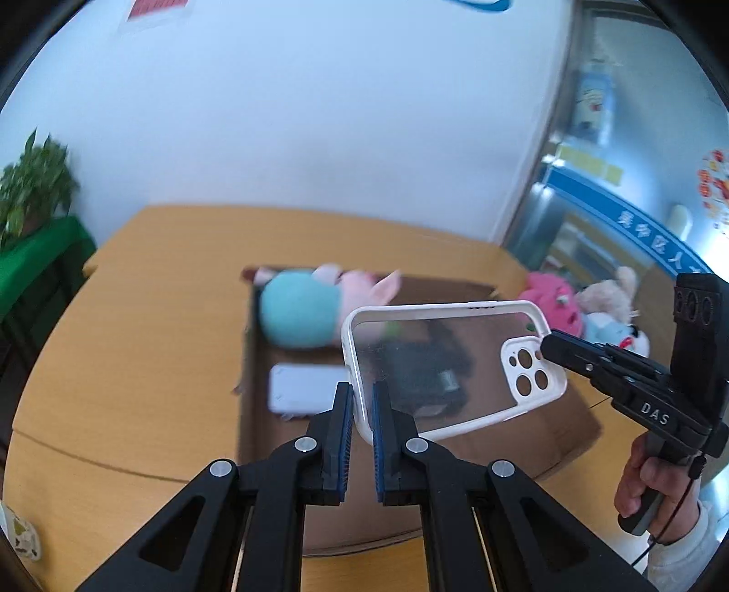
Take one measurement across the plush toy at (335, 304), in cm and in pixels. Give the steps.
True size ≈ 16.1 cm
Opposite edges: (259, 309), (388, 302)
Size in pixels = √((388 - 259)² + (309 - 302)²) = 129 px
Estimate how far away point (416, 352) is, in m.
0.148
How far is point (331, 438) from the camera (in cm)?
8.0
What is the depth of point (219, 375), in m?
0.310
